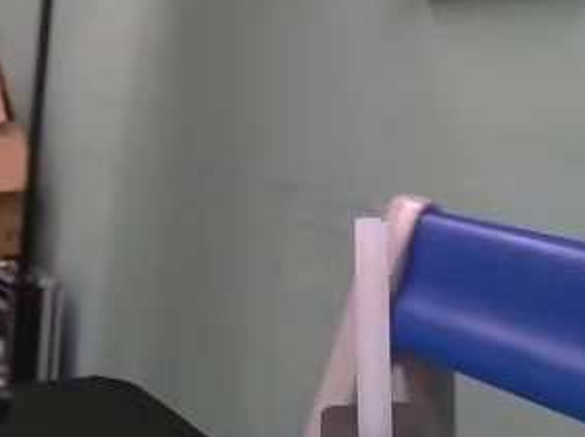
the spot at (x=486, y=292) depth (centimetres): 36.2
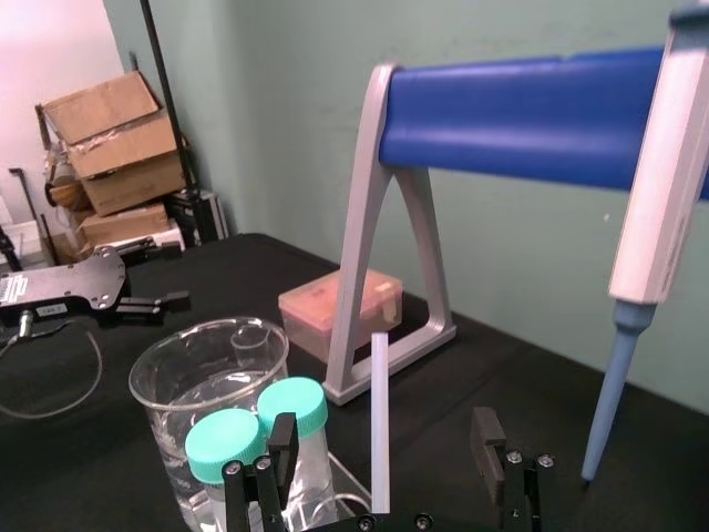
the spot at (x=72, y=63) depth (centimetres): 208.2
